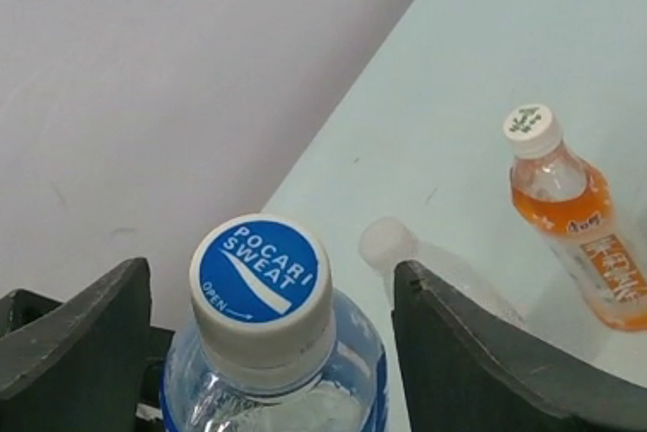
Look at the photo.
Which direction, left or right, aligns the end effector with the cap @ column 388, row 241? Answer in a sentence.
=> From the hand's current position, the cap @ column 388, row 241 is to the right.
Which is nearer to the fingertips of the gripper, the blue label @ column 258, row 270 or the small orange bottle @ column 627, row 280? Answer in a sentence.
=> From the fingertips, the nearer of the blue label @ column 258, row 270 and the small orange bottle @ column 627, row 280 is the blue label.
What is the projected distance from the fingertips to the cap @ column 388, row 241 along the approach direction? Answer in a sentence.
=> Only counting the approach direction, the cap @ column 388, row 241 is forward of the fingertip plane by 14.7 cm.
